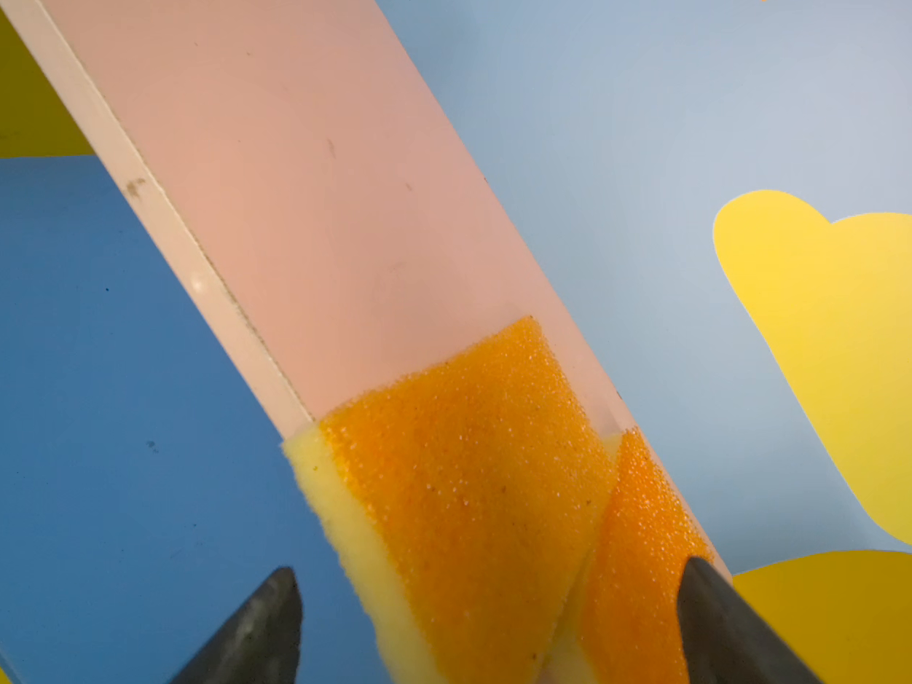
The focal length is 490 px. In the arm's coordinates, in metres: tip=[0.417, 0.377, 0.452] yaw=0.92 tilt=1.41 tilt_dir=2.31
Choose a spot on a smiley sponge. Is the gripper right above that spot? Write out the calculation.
Smiley sponge: pixel (454, 476)
Going straight down, the gripper lands at: (428, 605)
Error right in the picture ≈ 0.006 m
Error up in the picture ≈ 0.030 m
Picture right, in the arm's axes = (cos(yaw), sin(yaw)) = (cos(0.92), sin(0.92)) = (0.606, 0.796)
Picture up, in the arm's axes = (-sin(yaw), cos(yaw)) = (-0.796, 0.606)
Move = error right × picture right + error up × picture up = 0.006 × (0.606, 0.796) + 0.030 × (-0.796, 0.606) = (-0.020, 0.023) m
New position = tip + move = (0.417, 0.377) + (-0.020, 0.023) = (0.397, 0.400) m
Distance to move = √((-0.020)² + 0.023²) = 0.030 m
Lined up (within 0.02 m)? 0.030 ≥ 0.02, so no
